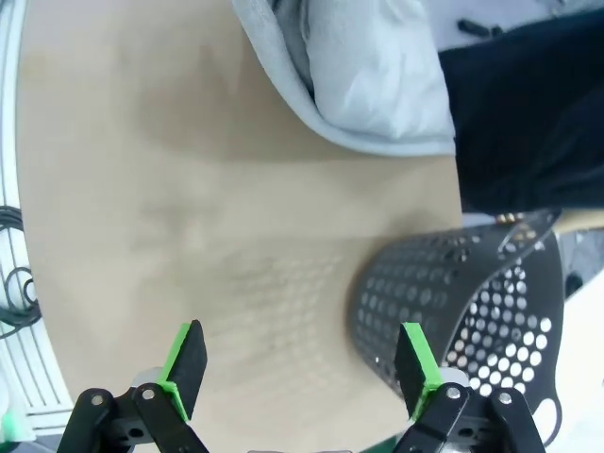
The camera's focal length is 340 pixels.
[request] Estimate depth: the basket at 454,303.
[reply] 249 millimeters
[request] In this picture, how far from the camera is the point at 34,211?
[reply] 287 millimeters
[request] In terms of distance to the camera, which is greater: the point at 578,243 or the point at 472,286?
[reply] the point at 578,243
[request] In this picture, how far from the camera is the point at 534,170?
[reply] 422 millimeters
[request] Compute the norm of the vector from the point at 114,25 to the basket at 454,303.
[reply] 455 millimeters
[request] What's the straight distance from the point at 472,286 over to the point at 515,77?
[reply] 368 millimeters
